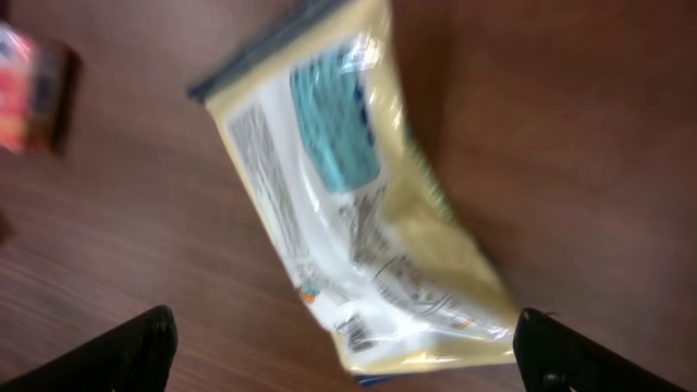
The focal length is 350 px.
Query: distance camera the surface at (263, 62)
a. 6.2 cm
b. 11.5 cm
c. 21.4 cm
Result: c.
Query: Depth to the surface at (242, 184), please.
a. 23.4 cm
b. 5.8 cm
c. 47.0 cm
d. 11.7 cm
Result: a.
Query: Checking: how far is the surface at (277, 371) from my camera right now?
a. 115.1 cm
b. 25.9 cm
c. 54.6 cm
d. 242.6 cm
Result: b.
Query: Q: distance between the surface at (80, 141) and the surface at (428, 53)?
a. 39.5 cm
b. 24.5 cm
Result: b.
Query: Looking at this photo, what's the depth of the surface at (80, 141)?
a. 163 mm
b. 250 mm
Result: b.
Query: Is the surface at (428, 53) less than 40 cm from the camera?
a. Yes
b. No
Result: a.
